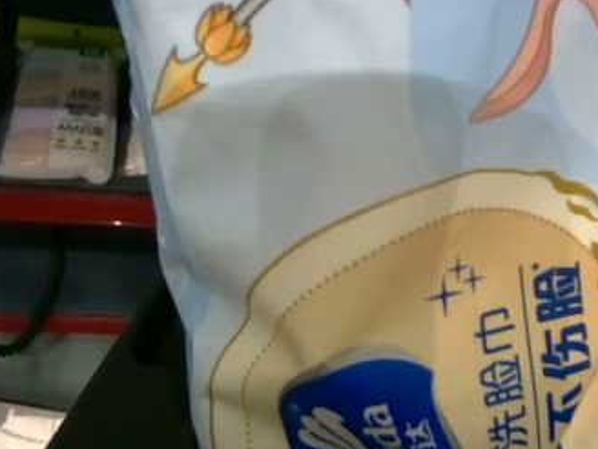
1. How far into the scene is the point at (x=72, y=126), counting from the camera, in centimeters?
70.9 centimeters from the camera.
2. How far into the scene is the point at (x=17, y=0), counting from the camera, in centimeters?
76.3 centimeters from the camera.
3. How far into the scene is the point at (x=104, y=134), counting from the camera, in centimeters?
71.9 centimeters from the camera.
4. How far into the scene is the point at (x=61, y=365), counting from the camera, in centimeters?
108.4 centimeters from the camera.
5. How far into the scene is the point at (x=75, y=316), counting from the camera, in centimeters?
104.5 centimeters from the camera.
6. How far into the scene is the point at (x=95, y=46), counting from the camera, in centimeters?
77.0 centimeters from the camera.
